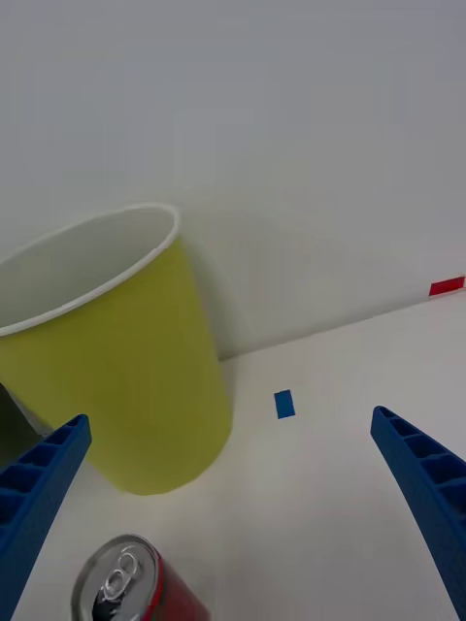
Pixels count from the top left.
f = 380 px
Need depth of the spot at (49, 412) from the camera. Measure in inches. The camera is 11.8 inches from the spot at (49, 412).
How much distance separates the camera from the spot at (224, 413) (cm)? The spot at (224, 413) sits about 39.6 centimeters away.
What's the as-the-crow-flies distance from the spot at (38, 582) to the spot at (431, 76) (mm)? Looks like 580 millimeters.
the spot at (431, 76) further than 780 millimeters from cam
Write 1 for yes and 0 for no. 0
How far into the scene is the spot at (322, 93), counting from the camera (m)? Maybe 0.351 meters.
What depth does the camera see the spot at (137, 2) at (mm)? Maybe 309 millimeters.
